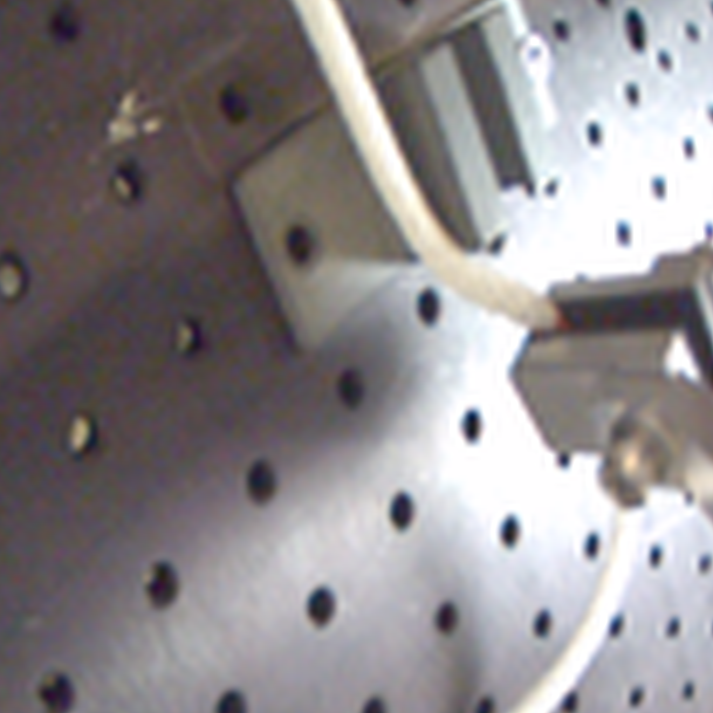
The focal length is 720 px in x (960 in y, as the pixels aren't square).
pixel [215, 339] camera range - 5.3in.
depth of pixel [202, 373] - 5.2in.
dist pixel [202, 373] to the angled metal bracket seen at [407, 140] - 2.0in.
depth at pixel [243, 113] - 5.5in.
